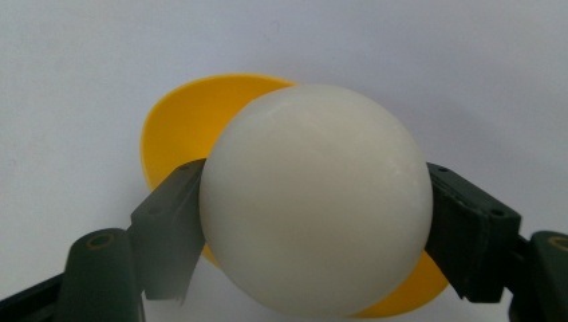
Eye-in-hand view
Question: Please tell me whether the white ball located at [315, 201] or the spot at pixel [114, 24] is farther from the camera.
Answer: spot at pixel [114, 24]

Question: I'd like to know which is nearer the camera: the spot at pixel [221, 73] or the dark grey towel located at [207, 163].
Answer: not found

Question: Point to the orange-yellow bowl, then give the depth in cm.
Answer: [194, 121], 13.9 centimeters

